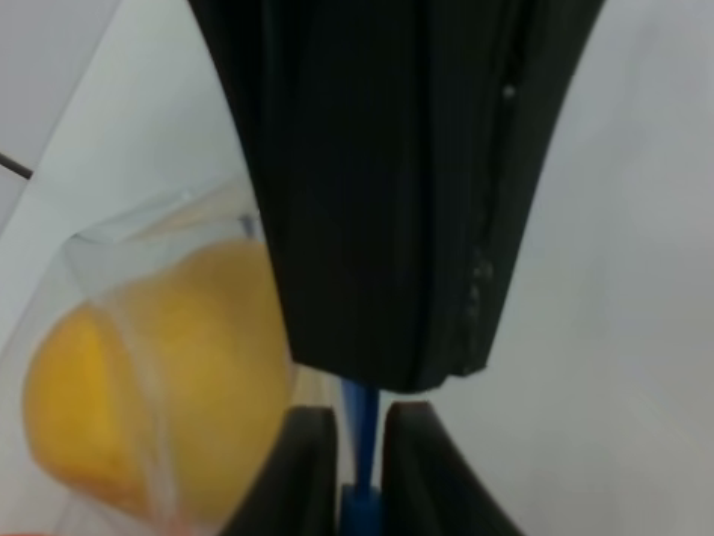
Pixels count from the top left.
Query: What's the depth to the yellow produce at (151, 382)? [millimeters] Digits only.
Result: 249
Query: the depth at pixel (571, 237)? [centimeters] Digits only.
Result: 26.4
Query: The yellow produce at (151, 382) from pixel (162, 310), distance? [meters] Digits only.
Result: 0.022
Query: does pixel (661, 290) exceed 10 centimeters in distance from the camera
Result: yes
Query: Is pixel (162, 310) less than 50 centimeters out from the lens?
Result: yes
